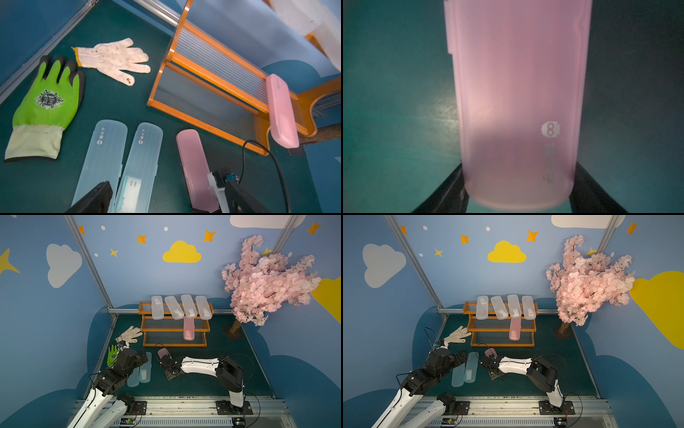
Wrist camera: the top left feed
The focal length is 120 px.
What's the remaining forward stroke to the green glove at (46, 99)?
Still 18.3 cm.
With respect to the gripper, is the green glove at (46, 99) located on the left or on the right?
Left, I think.
